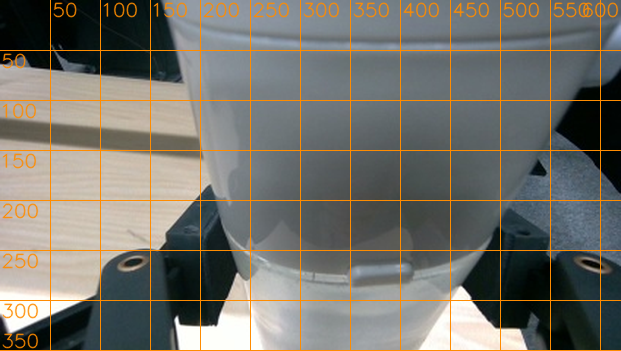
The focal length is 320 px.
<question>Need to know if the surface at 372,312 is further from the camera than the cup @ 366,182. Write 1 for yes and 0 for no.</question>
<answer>1</answer>
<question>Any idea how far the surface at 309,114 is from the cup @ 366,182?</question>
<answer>about 1.4 cm</answer>
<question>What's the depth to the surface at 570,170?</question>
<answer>about 132.5 cm</answer>
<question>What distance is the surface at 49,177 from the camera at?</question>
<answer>about 35.0 cm</answer>
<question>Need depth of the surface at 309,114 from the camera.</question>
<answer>about 4.4 cm</answer>
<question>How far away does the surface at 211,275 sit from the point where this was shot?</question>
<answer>about 7.5 cm</answer>
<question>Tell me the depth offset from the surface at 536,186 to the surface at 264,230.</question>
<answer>about -118.7 cm</answer>
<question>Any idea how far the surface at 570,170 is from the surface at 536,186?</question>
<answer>about 22.3 cm</answer>
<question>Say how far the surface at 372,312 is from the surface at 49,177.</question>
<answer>about 41.4 cm</answer>
